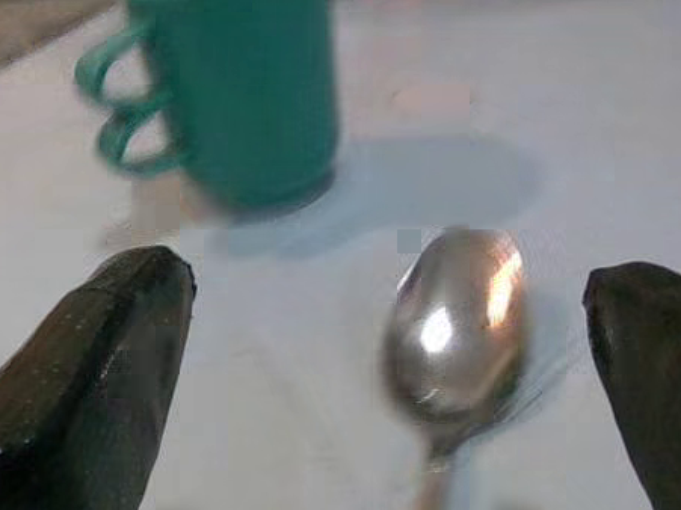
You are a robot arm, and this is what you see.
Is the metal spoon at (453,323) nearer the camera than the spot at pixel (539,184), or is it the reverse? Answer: the metal spoon at (453,323)
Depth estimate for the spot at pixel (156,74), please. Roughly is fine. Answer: 222 millimeters
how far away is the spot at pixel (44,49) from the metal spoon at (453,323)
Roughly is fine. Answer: 534 millimeters
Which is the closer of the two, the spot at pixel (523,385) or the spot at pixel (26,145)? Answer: the spot at pixel (523,385)
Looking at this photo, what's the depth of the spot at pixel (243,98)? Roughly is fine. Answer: 226 millimeters
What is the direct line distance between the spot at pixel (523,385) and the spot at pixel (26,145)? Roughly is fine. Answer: 323 millimeters
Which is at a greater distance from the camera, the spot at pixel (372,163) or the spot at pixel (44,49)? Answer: the spot at pixel (44,49)
